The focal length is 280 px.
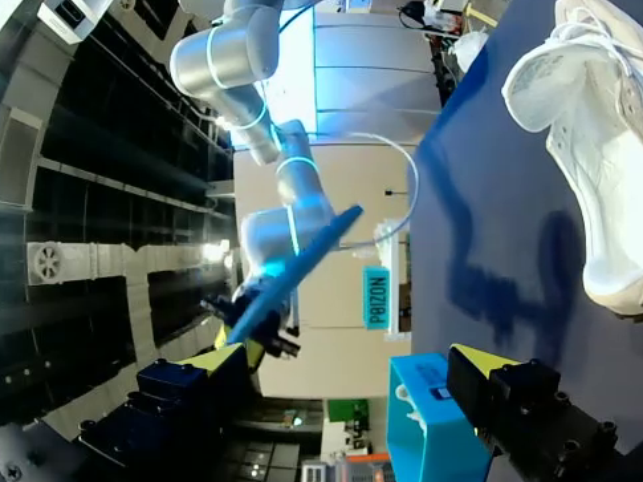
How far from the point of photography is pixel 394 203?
7.062ft

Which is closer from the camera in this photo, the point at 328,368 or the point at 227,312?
the point at 227,312

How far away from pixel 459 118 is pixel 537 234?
1.141 ft

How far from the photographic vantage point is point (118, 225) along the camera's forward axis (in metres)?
4.33

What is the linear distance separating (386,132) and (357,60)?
0.80 meters

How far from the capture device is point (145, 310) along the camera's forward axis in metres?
4.92

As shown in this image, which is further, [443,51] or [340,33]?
[340,33]

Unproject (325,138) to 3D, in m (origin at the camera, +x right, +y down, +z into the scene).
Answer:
(0.021, -0.826, 2.170)

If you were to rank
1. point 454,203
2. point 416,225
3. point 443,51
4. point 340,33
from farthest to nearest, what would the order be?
point 340,33, point 443,51, point 416,225, point 454,203

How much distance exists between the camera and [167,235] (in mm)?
5650

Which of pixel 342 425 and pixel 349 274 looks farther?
pixel 342 425

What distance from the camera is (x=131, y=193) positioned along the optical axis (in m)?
4.59

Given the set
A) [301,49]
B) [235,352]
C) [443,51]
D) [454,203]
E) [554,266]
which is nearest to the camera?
[235,352]

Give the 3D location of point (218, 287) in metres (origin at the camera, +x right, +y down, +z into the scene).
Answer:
(-2.919, 1.284, 7.437)

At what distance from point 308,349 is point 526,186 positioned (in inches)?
98.10

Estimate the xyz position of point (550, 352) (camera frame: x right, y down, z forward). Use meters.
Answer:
(0.286, 0.143, 0.245)

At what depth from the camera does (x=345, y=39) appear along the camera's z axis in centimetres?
217.7

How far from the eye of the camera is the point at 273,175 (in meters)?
2.22

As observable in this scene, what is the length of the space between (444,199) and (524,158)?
0.34 meters

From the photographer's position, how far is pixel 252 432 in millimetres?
6583

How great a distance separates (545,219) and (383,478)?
3.13 meters

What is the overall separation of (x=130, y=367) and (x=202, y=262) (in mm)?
3298

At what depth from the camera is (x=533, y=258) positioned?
305 millimetres
